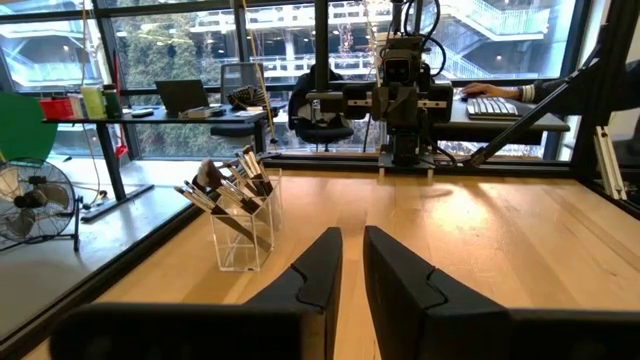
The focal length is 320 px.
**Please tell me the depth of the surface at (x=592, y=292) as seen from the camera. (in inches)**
13.6 in

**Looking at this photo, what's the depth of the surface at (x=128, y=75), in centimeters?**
358.9 cm

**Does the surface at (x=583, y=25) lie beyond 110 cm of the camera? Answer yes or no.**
yes

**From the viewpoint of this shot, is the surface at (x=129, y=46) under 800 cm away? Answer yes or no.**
yes

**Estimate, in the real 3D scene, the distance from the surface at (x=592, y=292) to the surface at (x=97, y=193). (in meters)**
3.435 m

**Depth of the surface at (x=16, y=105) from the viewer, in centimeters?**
339.8 cm

